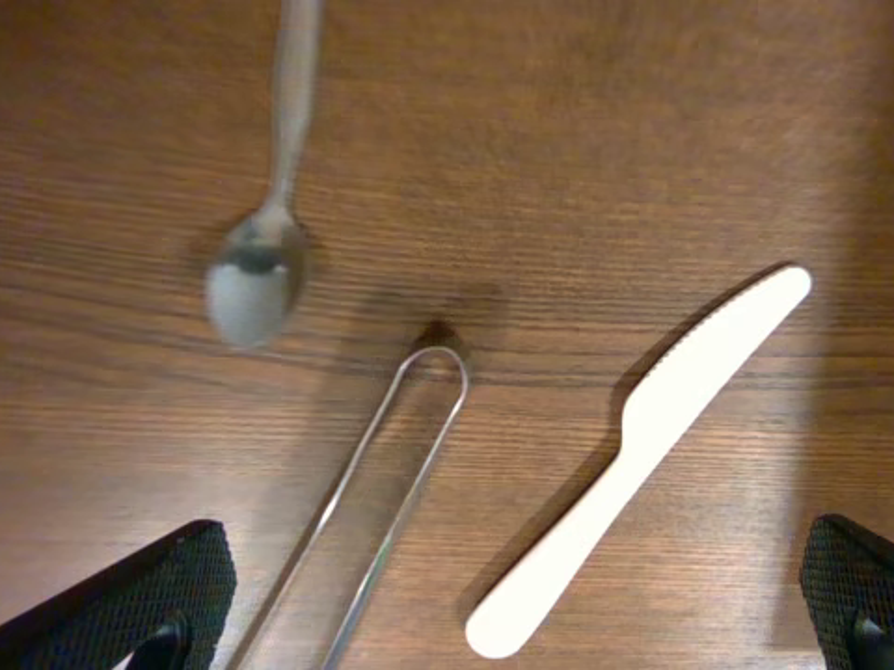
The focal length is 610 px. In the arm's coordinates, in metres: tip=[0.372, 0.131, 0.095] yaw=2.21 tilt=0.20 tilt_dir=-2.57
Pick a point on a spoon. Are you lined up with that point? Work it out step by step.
Spoon: pixel (256, 272)
Where the gripper would land: (515, 355)
Offset right in the image ≈ -0.081 m
Offset up in the image ≈ 0.029 m
Image right, in the arm's axes = (cos(yaw), sin(yaw)) = (cos(2.21), sin(2.21)) = (-0.597, 0.803)
Image up, in the arm's axes = (-sin(yaw), cos(yaw)) = (-0.803, -0.597)
Move = offset right * image right + offset up * image up = -0.081 * (-0.597, 0.803) + 0.029 * (-0.803, -0.597) = (0.025, -0.082) m
Goal = tip + move = (0.372, 0.131) + (0.025, -0.082) = (0.397, 0.049) m
Length of the move = sqrt(0.025^2 + (-0.082)^2) = 0.086 m
Lined up (within 0.02 m)? 0.086 >= 0.02, so no
